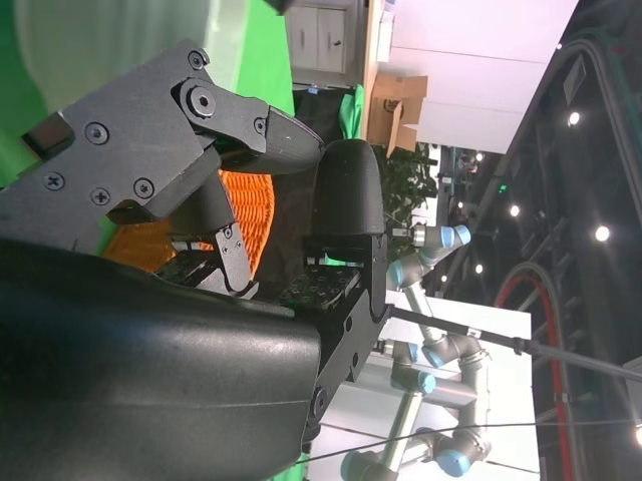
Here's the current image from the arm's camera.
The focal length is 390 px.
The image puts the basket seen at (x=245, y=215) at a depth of 1.7 ft.
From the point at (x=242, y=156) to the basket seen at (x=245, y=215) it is 1.4 ft.
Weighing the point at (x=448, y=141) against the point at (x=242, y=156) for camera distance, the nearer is the point at (x=242, y=156).
